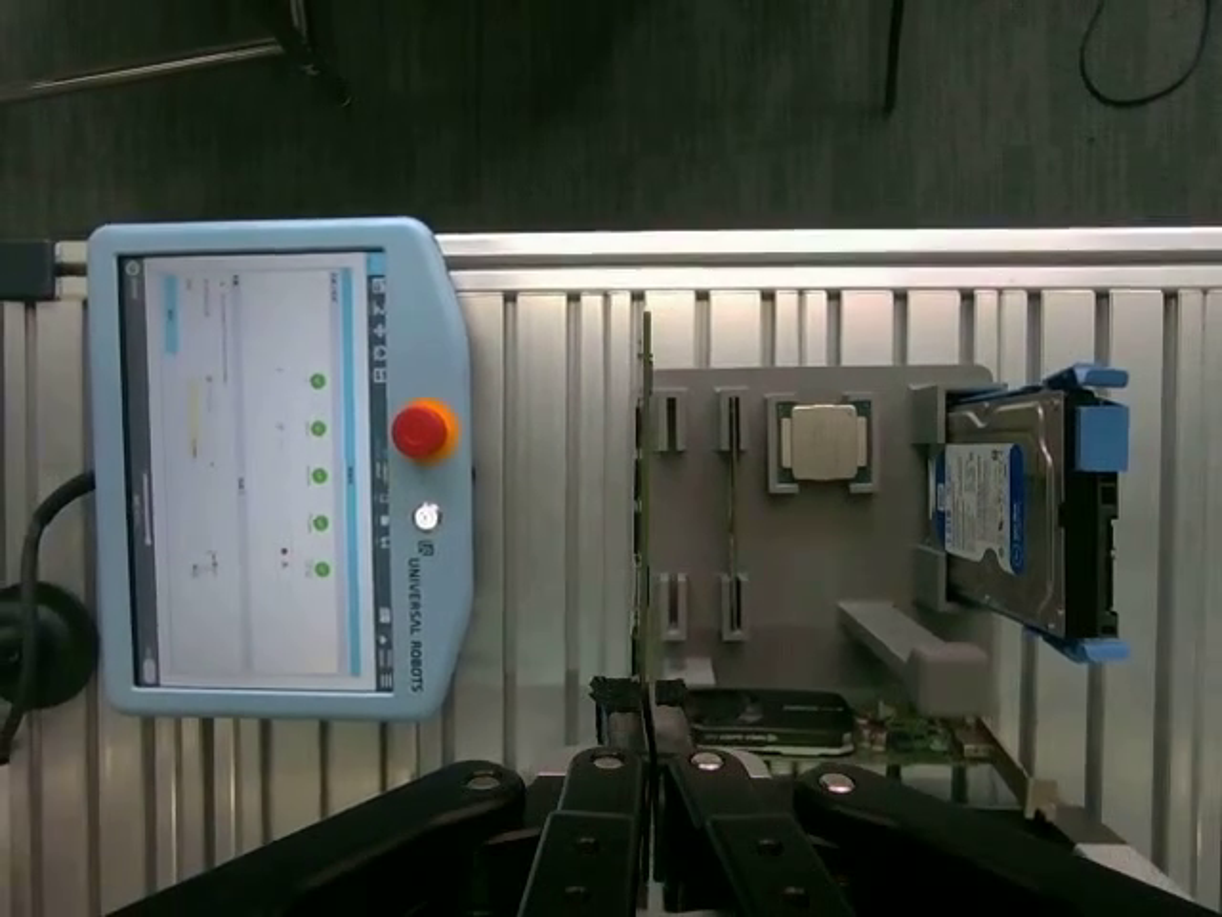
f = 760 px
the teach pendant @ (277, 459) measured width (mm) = 231
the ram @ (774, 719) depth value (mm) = 395
